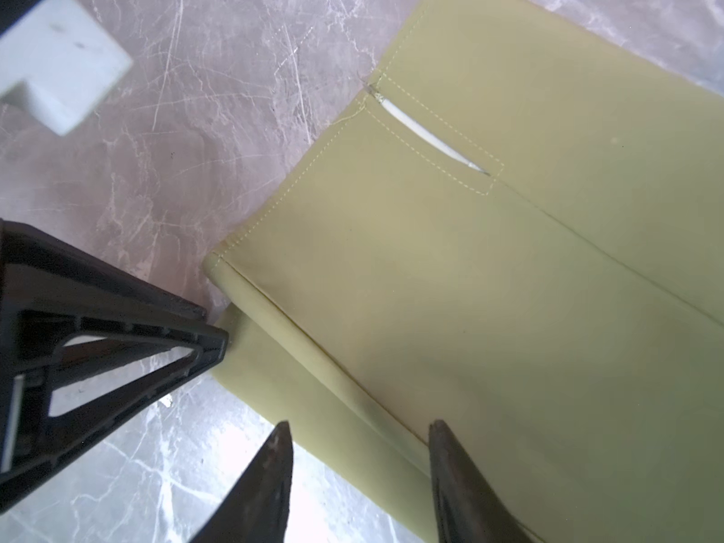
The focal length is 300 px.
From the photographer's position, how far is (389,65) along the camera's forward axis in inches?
7.29

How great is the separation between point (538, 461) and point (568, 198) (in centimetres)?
11.9

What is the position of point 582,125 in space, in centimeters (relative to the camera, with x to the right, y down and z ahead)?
(11.9, -7.4, 16.3)

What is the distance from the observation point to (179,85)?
0.663 feet

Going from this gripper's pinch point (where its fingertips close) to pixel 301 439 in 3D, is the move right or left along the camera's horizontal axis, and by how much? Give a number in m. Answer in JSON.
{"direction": "left", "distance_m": 0.028}

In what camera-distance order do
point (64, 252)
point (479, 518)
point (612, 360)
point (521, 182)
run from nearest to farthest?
point (479, 518) < point (64, 252) < point (612, 360) < point (521, 182)

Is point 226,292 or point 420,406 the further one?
point 226,292

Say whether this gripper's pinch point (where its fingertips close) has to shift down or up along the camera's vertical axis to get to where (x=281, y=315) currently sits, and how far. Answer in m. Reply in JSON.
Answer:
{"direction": "up", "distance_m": 0.026}

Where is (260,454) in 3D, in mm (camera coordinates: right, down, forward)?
(-26, 44, 80)

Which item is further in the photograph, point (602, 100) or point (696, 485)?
point (602, 100)

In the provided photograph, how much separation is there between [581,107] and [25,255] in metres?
0.258

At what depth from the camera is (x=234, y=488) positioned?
0.230 feet

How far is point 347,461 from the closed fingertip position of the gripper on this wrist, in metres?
0.061

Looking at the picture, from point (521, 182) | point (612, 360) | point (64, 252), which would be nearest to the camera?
point (64, 252)

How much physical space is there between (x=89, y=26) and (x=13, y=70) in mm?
22

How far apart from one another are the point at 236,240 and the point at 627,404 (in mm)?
205

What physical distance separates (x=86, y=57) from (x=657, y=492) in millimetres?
248

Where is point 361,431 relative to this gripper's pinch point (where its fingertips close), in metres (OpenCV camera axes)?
(0.001, 0.023, 0.051)

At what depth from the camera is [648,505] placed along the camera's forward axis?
0.420ft

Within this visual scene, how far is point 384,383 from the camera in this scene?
15.0 cm

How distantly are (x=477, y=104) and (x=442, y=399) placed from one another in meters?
0.152

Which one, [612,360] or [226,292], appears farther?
[226,292]

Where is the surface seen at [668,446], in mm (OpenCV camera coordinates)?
(130, 69, 131)

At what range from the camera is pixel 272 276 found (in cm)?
16.7

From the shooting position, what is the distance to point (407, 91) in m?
0.180

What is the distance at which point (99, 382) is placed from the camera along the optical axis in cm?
16.7

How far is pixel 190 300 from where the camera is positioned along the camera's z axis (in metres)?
0.171
